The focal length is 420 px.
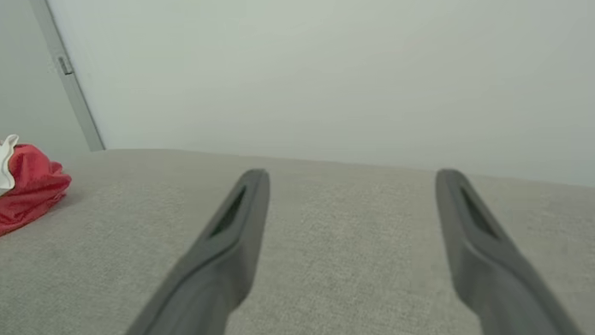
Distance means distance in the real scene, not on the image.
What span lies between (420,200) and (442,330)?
6.42 inches

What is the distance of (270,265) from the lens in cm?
33.2

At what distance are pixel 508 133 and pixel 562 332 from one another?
0.55 m

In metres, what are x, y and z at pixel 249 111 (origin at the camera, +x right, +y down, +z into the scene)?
(-0.083, -0.099, 0.751)

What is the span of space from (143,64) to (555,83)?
2.320ft

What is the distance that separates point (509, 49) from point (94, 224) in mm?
519

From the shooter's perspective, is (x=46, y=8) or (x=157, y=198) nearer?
(x=157, y=198)

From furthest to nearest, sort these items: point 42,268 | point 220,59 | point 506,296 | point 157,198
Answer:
point 220,59
point 157,198
point 42,268
point 506,296

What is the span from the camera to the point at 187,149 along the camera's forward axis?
0.87m

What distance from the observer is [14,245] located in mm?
436

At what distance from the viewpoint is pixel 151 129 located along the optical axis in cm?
90.3

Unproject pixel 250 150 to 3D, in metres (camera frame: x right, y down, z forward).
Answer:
(-0.085, -0.032, 0.789)

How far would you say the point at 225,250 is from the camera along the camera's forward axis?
3.33 inches

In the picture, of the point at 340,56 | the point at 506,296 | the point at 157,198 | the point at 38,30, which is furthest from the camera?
the point at 38,30

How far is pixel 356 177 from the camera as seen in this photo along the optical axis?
0.46 m

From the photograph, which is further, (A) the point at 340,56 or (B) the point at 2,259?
(A) the point at 340,56

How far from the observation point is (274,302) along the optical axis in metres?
0.30

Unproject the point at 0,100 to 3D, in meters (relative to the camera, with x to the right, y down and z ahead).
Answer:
(-0.545, -0.124, 0.819)

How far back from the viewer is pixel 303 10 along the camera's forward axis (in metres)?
0.62

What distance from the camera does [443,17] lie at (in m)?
0.52

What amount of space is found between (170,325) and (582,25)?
0.55 metres

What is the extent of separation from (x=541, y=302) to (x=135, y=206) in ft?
1.49

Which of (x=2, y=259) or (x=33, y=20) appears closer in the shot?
(x=2, y=259)
